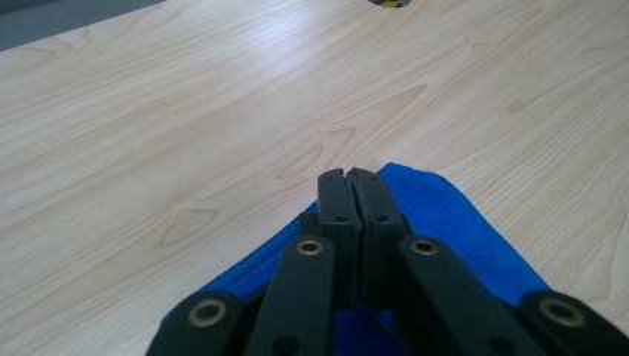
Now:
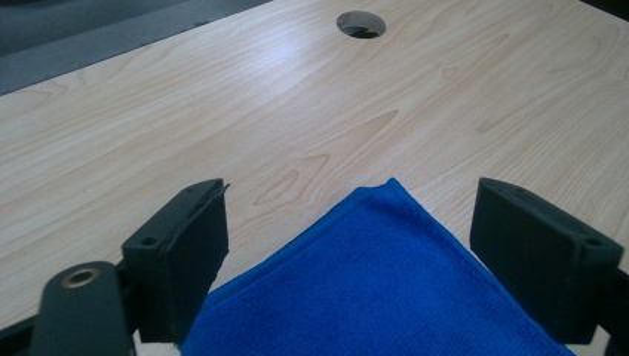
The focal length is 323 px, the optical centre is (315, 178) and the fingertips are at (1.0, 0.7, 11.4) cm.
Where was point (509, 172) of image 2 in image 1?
[542, 155]
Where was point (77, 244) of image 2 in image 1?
[89, 213]
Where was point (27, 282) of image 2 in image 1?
[36, 252]
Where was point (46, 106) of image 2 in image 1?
[50, 64]
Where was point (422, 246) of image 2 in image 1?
[465, 221]
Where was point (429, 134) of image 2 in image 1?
[459, 111]
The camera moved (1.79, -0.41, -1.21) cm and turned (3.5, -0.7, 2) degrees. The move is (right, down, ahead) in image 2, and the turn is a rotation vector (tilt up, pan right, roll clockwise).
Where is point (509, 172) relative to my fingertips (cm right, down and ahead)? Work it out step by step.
In image 1: (542, 155)
Lens distortion: small
Without the rotation = (542, 155) rotated by (-3.5, 0.7, -2) degrees = (547, 167)
Disparity in x = 547 - 509 = 38 px
Pixels from centre = 547 - 315 = 232 px
Depth = (focal length * move right - pixels from centre * move ahead) / disparity = (323 * 1.79 - 232 * (-1.21)) / 38 = (578.17 - (-280.72)) / 38 = 858.89 / 38 = 22.6 cm
Right of the camera = (x - centre x) * depth / focal length = (509 - 315) * 22.6 / 323 = 13.6 cm
Down from the camera = (y - centre y) * depth / focal length = (172 - 178) * 22.6 / 323 = -0.4 cm
From the fingertips = (right, down, depth) - fingertips = (13.6, -0.4, 22.6) - (1.0, 0.7, 11.4) = (12.6, -1.1, 11.2) cm
Is that point where the fingertips would close? no
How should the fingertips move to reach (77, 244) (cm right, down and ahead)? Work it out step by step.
In image 1: (89, 213)
Lens distortion: small
Without the rotation = (89, 213) rotated by (-3.5, 0.7, -2) degrees = (94, 241)
Disparity in x = 94 - 77 = 17 px
Pixels from centre = 94 - 315 = -221 px
Depth = (focal length * move right - pixels from centre * move ahead) / disparity = (323 * 1.79 - (-221) * (-1.21)) / 17 = (578.17 - 267.41) / 17 = 310.76 / 17 = 18.3 cm
Right of the camera = (x - centre x) * depth / focal length = (77 - 315) * 18.3 / 323 = -13.5 cm
Down from the camera = (y - centre y) * depth / focal length = (244 - 178) * 18.3 / 323 = 3.7 cm
From the fingertips = (right, down, depth) - fingertips = (-13.5, 3.7, 18.3) - (1.0, 0.7, 11.4) = (-14.5, 3.0, 6.9) cm
Is that point where the fingertips would close? no
